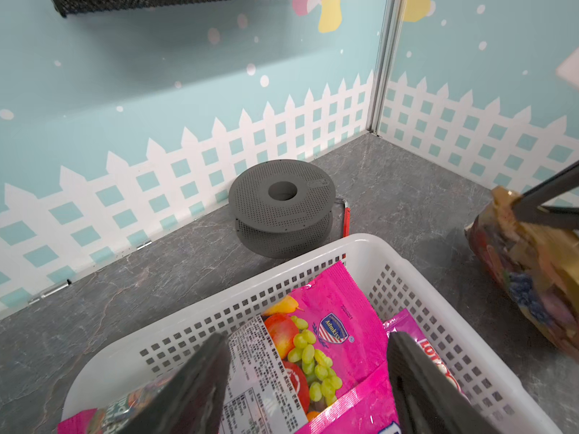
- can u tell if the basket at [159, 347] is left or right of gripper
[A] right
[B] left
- B
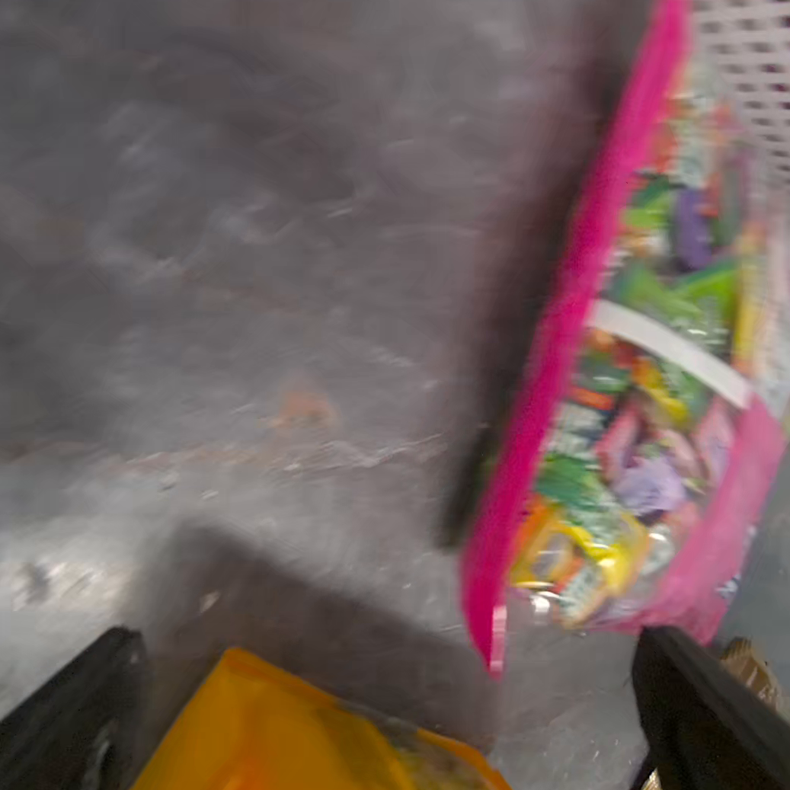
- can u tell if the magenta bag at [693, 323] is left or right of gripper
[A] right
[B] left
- A
